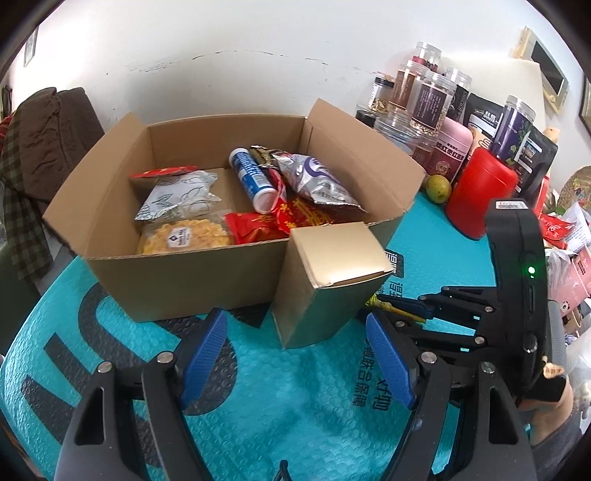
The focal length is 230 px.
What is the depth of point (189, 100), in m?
0.494
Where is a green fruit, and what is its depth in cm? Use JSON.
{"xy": [438, 188], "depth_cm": 35.1}
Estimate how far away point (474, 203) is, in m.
0.288
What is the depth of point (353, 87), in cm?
41.2
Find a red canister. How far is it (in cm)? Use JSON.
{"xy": [480, 189], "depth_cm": 27.0}
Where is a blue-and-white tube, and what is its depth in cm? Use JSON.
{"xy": [251, 177], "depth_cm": 22.9}
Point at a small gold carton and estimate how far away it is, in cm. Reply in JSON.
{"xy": [325, 281], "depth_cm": 9.4}
